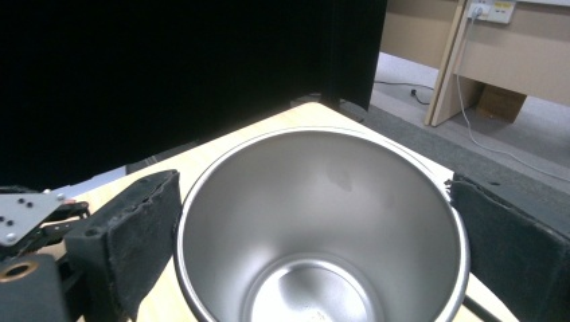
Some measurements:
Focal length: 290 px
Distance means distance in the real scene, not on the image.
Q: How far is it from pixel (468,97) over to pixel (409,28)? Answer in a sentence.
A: They're about 555mm apart.
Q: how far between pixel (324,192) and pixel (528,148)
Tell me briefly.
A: roughly 1872mm
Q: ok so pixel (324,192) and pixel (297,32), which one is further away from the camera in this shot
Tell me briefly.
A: pixel (297,32)
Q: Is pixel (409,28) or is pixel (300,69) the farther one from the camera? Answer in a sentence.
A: Pixel (409,28), it's more distant.
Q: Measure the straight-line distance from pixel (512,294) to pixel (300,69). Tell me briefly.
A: ~1157mm
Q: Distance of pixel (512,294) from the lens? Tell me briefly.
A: 70mm, roughly.
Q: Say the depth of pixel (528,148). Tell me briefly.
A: 1510mm, roughly.
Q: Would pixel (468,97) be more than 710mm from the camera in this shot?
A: yes
